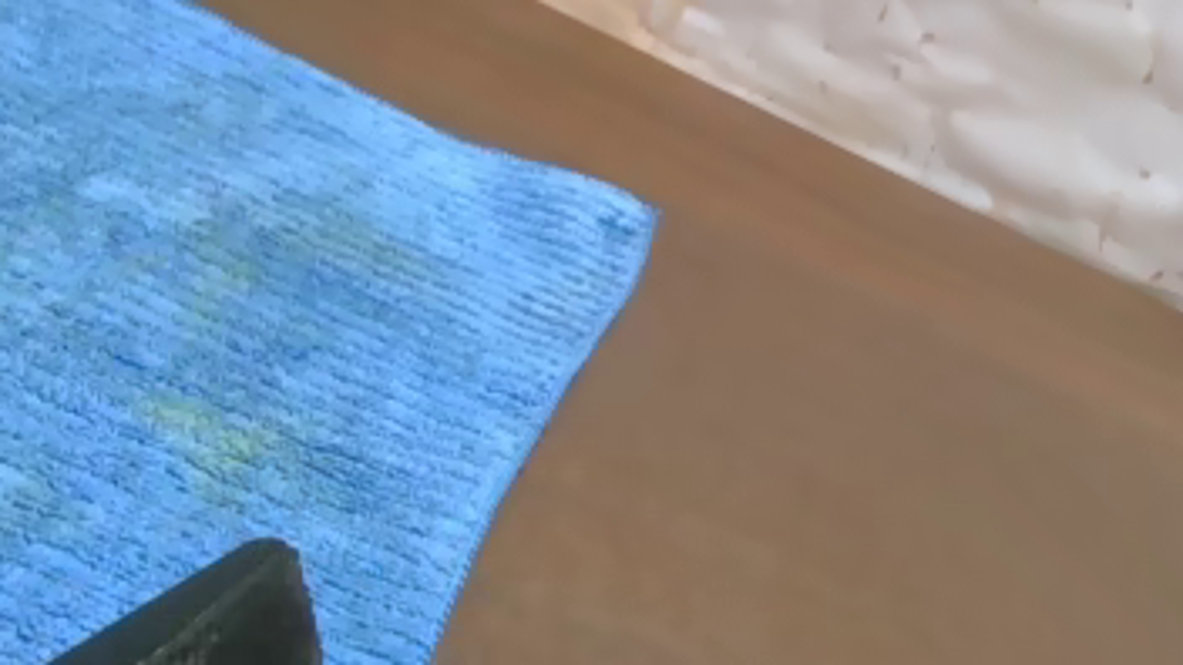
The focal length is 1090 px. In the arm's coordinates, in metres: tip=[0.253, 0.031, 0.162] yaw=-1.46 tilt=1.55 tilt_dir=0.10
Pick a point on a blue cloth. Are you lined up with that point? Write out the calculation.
Blue cloth: at (136, 314)
Going straight down, the gripper lands: below the image
Gap right in the image ≈ -0.130 m
Gap up in the image ≈ 0.183 m
Image right, in the arm's axes = (cos(yaw), sin(yaw)) = (cos(-1.46), sin(-1.46)) = (0.111, -0.994)
Image up, in the arm's axes = (-sin(yaw), cos(yaw)) = (0.994, 0.111)
Move = gap right × image right + gap up × image up = -0.130 × (0.111, -0.994) + 0.183 × (0.994, 0.111) = (0.167, 0.150) m
Target = tip + move = (0.253, 0.031) + (0.167, 0.150) = (0.420, 0.181) m
Length of the move = √(0.167² + 0.150²) = 0.224 m
Lined up (within 0.02 m)? 0.224 ≥ 0.02, so no
